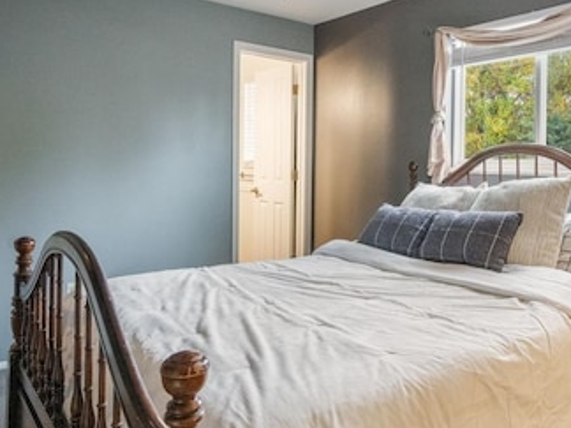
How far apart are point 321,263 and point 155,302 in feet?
2.95

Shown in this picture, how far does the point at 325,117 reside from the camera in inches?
176

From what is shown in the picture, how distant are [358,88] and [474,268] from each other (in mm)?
2243

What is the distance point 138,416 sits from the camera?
3.36 ft

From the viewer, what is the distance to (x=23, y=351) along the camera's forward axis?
87.2 inches

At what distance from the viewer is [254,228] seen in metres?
5.10

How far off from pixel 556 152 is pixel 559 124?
0.23 meters

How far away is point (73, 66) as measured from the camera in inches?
140

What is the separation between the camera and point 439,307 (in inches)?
72.1

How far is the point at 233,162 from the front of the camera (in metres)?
4.21

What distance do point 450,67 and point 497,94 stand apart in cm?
39

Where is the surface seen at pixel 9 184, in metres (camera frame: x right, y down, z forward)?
(-1.66, -0.20, 3.44)

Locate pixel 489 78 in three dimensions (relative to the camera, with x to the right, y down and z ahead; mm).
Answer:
(1339, -890, 3128)

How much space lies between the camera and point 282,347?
1.50m

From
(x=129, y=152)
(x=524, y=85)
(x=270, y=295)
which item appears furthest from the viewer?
(x=129, y=152)

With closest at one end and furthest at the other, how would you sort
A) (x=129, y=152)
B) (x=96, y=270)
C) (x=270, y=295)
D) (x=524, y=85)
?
1. (x=96, y=270)
2. (x=270, y=295)
3. (x=524, y=85)
4. (x=129, y=152)

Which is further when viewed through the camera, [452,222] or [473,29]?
[473,29]

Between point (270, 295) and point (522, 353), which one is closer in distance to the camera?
point (522, 353)

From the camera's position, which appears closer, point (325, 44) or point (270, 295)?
point (270, 295)

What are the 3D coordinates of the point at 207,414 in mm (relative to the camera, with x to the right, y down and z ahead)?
(-153, 416, 1145)

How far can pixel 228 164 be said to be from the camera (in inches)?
165

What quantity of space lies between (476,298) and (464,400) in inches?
27.2

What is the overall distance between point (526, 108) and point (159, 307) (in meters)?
2.34
